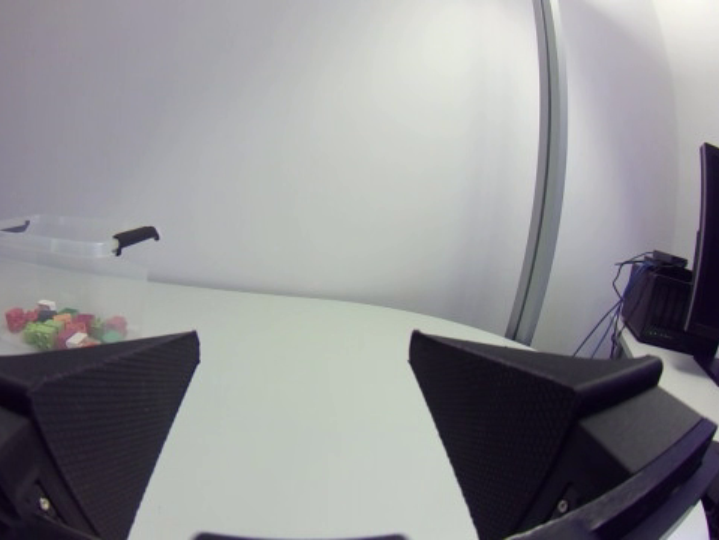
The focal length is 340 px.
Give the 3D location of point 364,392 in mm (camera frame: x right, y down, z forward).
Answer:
(11, 165, 442)

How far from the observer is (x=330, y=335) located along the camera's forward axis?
61.1cm

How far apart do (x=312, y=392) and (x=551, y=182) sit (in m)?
0.619

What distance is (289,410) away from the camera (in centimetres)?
37.3

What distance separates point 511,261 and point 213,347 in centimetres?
81.9

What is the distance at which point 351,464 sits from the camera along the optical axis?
0.991ft

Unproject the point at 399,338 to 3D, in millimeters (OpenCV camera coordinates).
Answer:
(78, 130, 642)

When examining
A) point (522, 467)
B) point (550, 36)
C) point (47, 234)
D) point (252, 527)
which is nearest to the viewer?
point (522, 467)

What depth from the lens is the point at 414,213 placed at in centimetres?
83.2

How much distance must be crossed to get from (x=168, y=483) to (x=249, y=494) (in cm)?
7.2

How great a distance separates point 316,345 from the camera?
558mm

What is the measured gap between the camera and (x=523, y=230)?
917 mm

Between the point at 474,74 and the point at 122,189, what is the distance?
95.9 cm

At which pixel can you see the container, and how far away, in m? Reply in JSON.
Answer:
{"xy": [54, 248], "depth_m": 0.261}

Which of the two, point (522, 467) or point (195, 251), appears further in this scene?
point (195, 251)

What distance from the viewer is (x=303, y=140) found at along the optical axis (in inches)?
28.77

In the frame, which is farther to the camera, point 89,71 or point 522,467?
point 89,71

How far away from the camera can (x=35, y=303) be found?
28.6 centimetres
